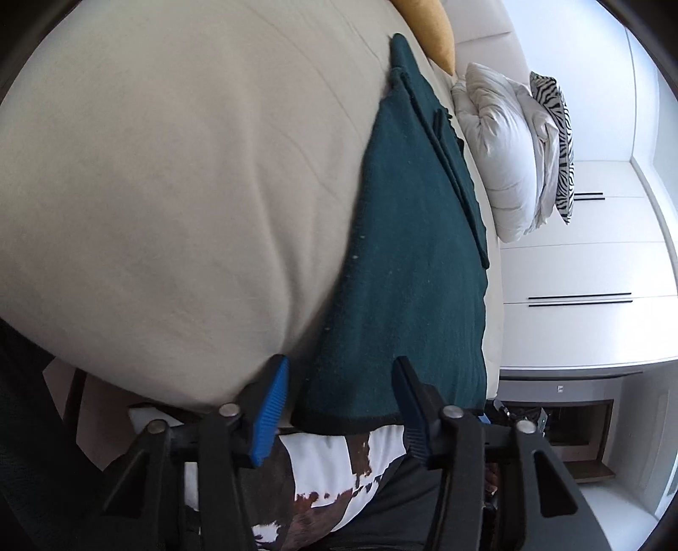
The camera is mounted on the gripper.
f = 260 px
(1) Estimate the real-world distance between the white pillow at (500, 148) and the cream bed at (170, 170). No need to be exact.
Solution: 0.78m.
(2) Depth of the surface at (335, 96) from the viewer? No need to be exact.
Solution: 0.11m.
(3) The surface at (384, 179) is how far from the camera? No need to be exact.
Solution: 0.15m.
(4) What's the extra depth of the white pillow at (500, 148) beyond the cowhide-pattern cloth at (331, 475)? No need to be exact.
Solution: 0.36m.
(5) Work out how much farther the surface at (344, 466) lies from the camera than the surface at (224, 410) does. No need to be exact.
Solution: 0.13m.
